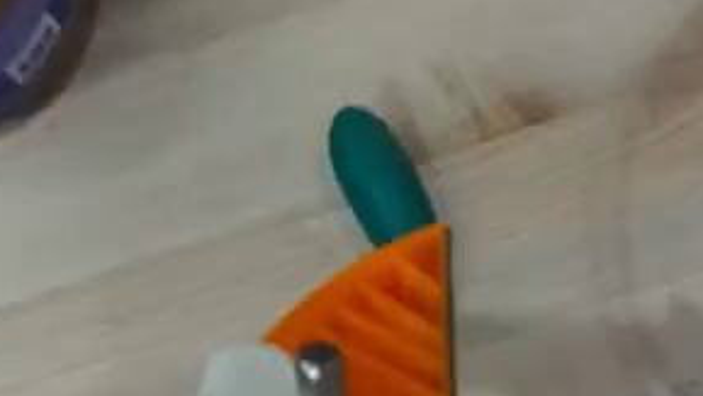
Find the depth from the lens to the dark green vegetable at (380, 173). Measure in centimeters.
40.3 centimeters
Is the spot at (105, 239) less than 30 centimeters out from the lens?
nope
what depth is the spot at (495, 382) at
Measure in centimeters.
40.2 centimeters
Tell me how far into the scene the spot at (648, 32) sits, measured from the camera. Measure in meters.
0.454 meters
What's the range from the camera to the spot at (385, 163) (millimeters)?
406 millimeters
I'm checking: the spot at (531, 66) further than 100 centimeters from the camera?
nope
